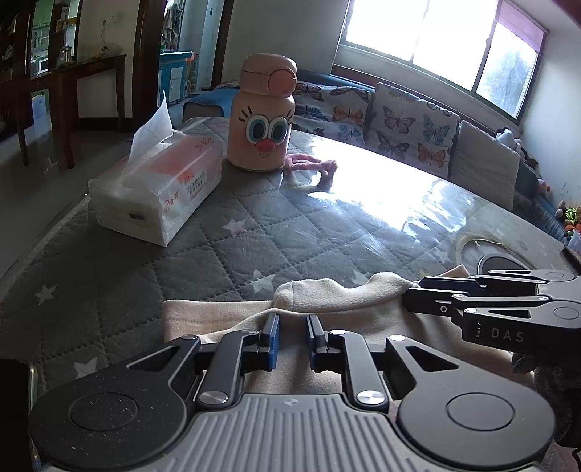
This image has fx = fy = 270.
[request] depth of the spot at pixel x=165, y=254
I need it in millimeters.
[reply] 208 mm
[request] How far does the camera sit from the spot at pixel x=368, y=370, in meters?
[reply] 0.073 m
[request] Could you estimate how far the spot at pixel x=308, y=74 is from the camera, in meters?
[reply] 1.471 m
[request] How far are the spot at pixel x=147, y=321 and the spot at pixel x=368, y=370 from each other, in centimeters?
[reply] 15.2 cm
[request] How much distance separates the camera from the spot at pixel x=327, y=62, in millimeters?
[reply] 1489 mm
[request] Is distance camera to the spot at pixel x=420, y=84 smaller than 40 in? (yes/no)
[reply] No
